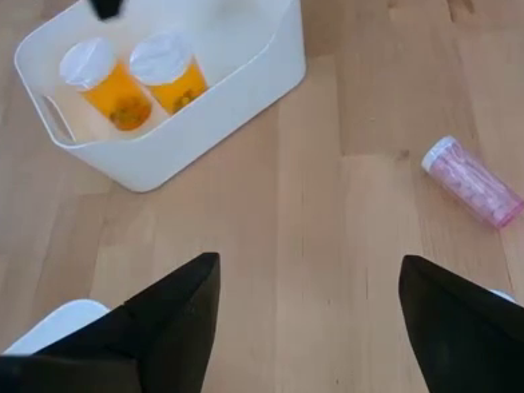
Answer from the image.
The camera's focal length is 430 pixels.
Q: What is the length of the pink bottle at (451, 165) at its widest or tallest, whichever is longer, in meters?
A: around 0.063m
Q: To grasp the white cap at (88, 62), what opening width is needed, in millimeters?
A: around 45mm
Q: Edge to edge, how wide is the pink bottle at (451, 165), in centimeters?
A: around 2.3cm
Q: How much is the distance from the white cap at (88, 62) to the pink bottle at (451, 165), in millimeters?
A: around 267mm
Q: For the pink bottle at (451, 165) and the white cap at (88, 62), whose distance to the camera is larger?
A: the white cap
